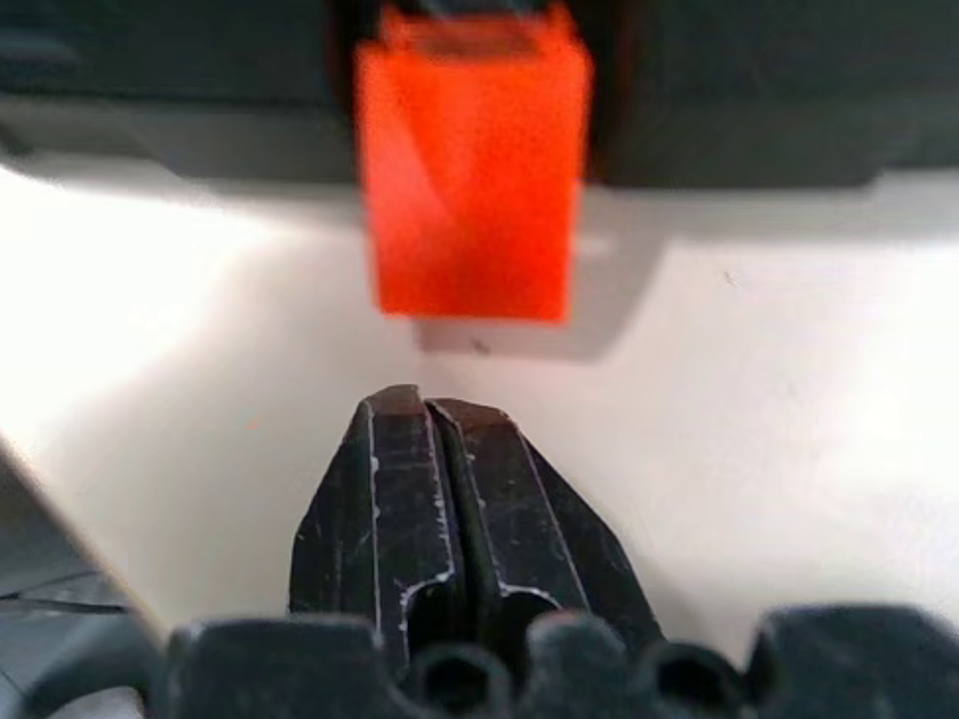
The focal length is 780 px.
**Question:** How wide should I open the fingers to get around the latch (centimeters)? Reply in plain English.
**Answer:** Probably around 2.5 cm.

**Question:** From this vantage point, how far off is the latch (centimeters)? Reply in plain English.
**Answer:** Roughly 8.5 cm from the viewpoint.

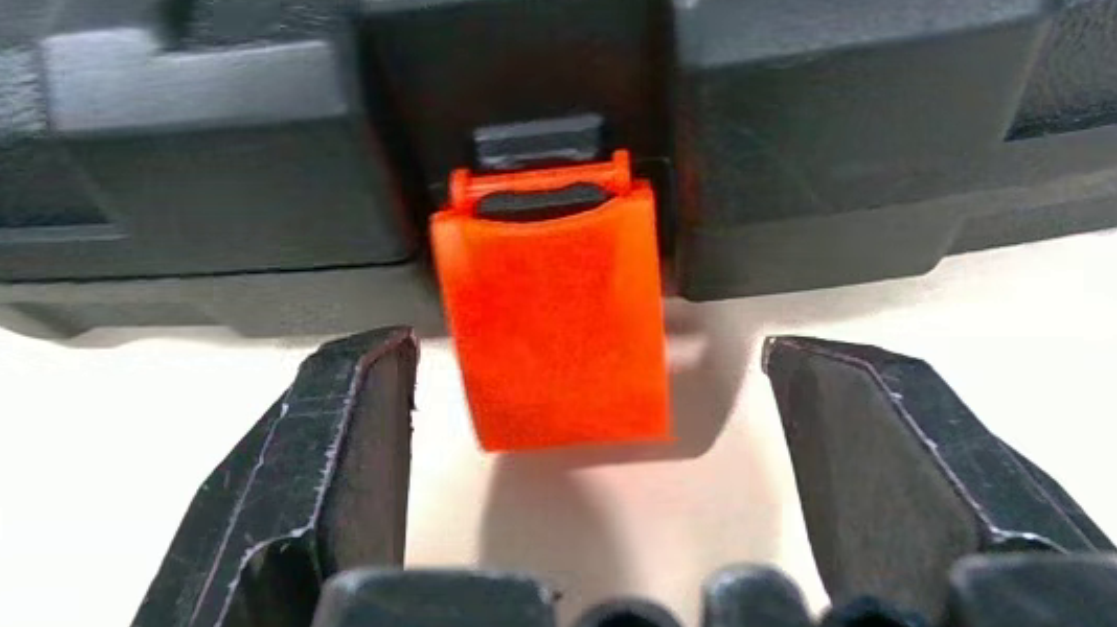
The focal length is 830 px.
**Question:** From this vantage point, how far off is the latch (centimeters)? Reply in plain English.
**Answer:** Roughly 10.1 cm from the viewpoint.

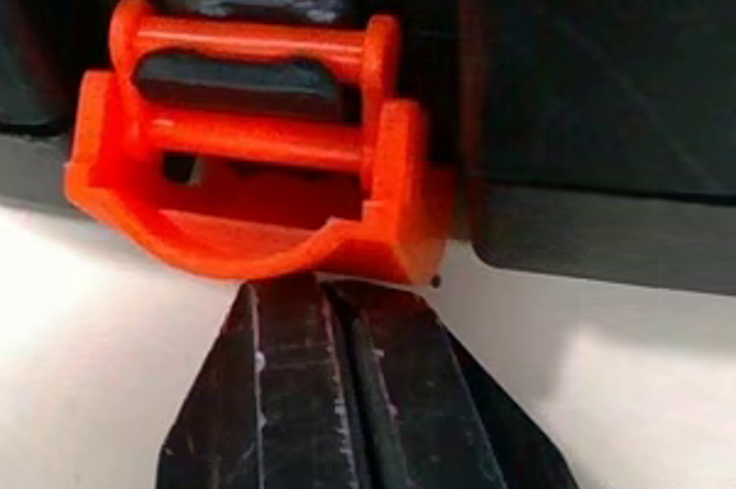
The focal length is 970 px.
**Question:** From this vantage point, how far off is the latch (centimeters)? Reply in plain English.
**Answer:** Roughly 7.5 cm from the viewpoint.

